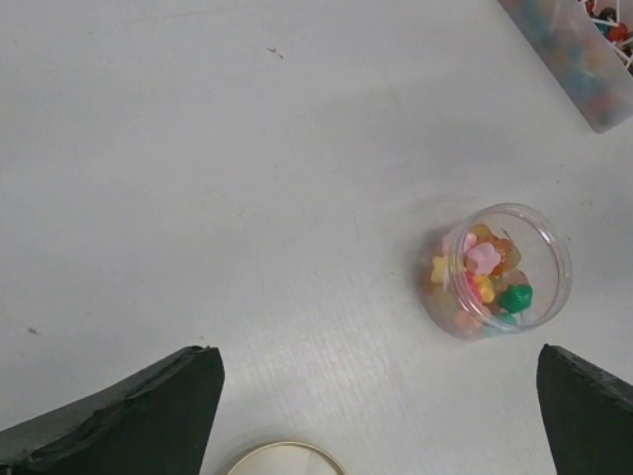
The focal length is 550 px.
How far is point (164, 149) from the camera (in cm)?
34.3
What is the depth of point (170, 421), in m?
0.116
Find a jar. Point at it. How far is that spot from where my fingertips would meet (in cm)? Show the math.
Where the fingertips would meet: at (376, 359), depth ≈ 14.9 cm
Jar: at (495, 278), depth ≈ 36.4 cm
Ahead = object depth - fingertip depth = 36.4 - 14.9 = 21.5 cm
Right of the fingertips ≈ 7.6 cm
Down from the fingertips ≈ -2.7 cm
Straight-line distance = √(ahead² + right² + down²) = √(21.5² + 7.6² + (-2.7)²) = 23.0 cm
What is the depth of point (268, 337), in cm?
34.5
